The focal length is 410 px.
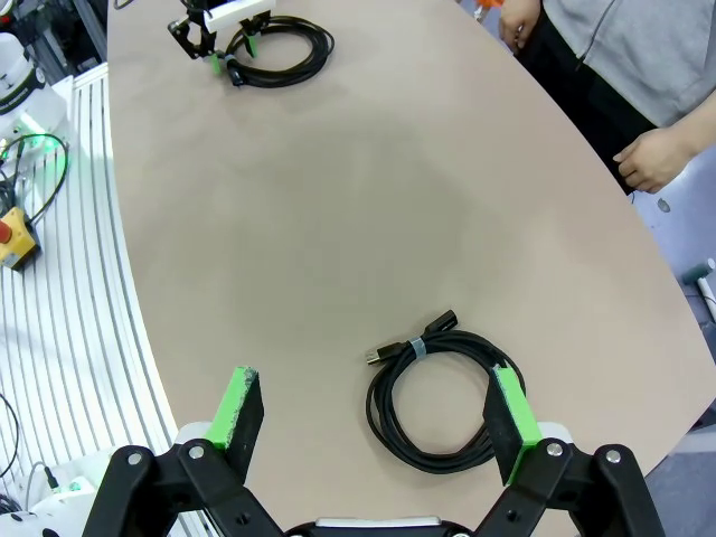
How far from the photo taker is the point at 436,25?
1.830ft

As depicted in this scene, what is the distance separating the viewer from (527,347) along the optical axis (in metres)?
0.382

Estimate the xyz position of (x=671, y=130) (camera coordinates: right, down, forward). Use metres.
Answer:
(0.469, -0.221, 0.451)

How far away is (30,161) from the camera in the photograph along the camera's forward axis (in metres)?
0.615

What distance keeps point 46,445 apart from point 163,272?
0.378 metres

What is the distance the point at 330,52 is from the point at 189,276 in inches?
14.63

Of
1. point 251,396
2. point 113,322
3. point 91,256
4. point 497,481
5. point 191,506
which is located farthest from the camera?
point 91,256

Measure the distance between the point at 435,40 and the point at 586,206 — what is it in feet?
1.097

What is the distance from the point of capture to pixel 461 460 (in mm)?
327

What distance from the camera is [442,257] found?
41.3 cm

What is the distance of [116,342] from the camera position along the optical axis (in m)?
0.512

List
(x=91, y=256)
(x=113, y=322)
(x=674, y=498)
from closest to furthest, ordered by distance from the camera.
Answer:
1. (x=113, y=322)
2. (x=91, y=256)
3. (x=674, y=498)

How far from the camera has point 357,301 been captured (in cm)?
39.4

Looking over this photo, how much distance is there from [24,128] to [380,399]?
834 mm

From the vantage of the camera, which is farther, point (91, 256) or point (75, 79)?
point (75, 79)

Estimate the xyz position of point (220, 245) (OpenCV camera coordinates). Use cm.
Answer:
(-14.6, -3.3, 41.0)

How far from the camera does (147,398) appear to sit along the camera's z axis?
48.7cm

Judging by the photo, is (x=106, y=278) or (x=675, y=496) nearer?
(x=106, y=278)

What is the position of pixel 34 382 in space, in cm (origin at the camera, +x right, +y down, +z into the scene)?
(-51.7, 16.6, 48.0)

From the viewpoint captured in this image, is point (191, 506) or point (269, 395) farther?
point (269, 395)

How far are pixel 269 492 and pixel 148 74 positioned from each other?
587 mm

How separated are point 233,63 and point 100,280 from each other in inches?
15.03

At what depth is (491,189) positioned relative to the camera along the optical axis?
44.5 centimetres
